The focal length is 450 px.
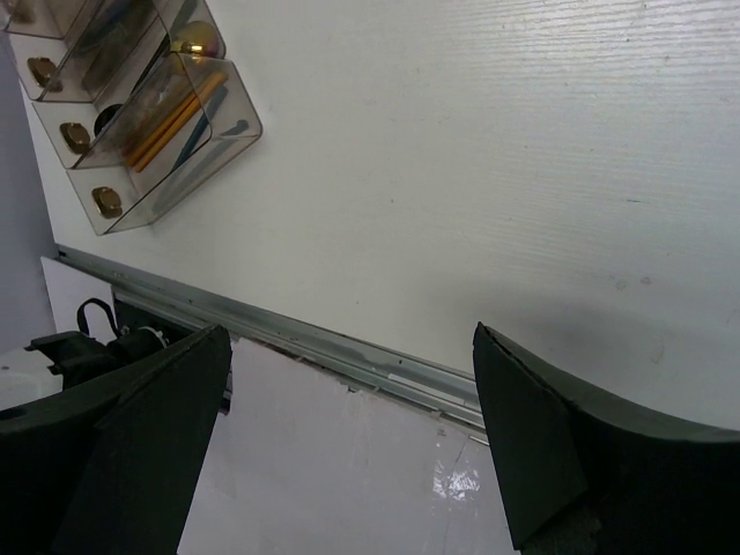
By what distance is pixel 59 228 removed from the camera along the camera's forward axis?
670 millimetres

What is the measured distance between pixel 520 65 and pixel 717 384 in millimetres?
240

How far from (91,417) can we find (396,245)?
315 millimetres

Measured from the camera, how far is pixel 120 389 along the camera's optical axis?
0.295 ft

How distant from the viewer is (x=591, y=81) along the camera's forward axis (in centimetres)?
27.3

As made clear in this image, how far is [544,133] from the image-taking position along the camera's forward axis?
0.969 ft

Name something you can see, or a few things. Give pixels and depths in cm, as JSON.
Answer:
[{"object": "metal rail", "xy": [347, 352], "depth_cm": 45.2}]

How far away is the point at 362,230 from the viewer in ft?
1.282

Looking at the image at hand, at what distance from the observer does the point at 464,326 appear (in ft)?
1.205

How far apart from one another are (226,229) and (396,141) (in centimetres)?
22.3

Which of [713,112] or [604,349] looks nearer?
[713,112]

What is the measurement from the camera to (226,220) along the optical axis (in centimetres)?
47.6

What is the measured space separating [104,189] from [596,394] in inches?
22.30

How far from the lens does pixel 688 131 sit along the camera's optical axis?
0.256 m

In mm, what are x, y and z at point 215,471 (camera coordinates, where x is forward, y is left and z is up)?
(636, 219, -264)

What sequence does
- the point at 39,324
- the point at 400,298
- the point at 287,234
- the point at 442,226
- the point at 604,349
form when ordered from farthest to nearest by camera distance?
1. the point at 39,324
2. the point at 287,234
3. the point at 400,298
4. the point at 442,226
5. the point at 604,349

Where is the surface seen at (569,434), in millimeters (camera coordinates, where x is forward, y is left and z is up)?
(80, -35, -27)
